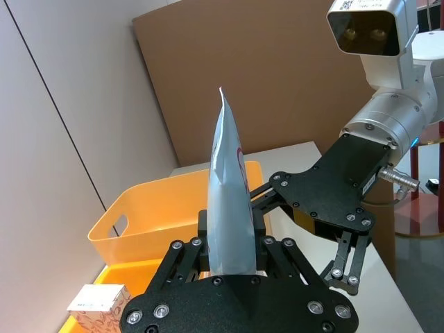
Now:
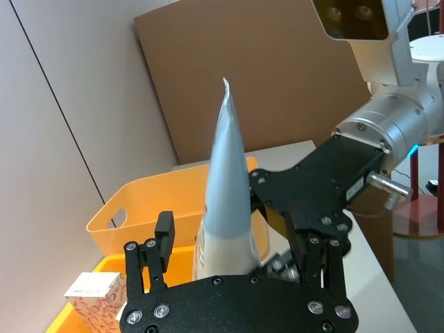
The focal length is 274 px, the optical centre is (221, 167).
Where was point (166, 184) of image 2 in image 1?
[168, 188]
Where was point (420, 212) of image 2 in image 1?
[421, 212]
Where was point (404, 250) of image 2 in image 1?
[406, 250]
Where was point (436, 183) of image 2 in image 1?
[437, 182]
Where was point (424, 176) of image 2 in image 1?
[424, 176]
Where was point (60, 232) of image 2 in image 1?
[61, 240]
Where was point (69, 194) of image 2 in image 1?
[69, 201]
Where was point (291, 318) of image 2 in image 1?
on the gripper
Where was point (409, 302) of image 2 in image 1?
[412, 302]
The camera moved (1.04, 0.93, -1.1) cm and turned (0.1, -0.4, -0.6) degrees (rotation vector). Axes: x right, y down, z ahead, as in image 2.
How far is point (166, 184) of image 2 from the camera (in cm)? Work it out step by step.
In image 1: (168, 188)
Lens distortion: small
Corrected for the turn = (168, 188) rotated by (-0.1, 0.4, 0.6) degrees = (170, 188)
Shift in x = 170 - 166 = 4 px, too small to triangulate
Estimated depth: about 60.2 cm
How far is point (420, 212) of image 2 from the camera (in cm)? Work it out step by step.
In image 1: (421, 212)
Lens distortion: small
Corrected for the turn = (421, 212) rotated by (-0.1, 0.4, 0.6) degrees = (424, 215)
Shift in x = 424 - 420 = 4 px, too small to triangulate
Estimated depth: about 145.2 cm
